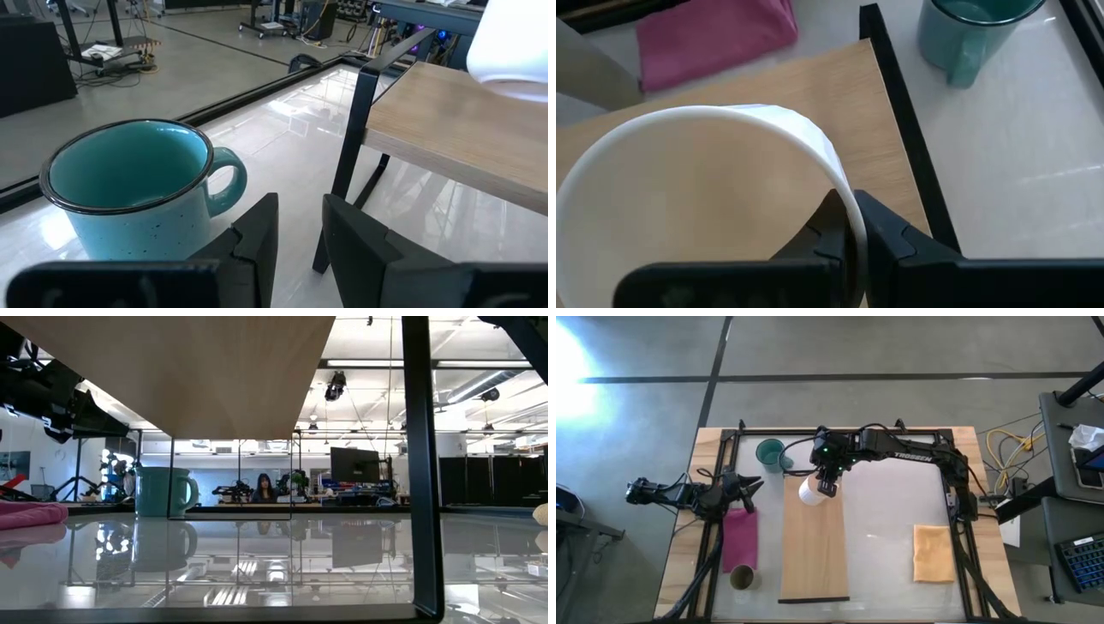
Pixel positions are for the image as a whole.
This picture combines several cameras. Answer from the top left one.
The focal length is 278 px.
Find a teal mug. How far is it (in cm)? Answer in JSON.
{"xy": [137, 188], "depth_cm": 25.0}
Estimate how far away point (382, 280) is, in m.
0.060
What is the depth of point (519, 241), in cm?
29.9
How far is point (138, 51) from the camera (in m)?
2.398
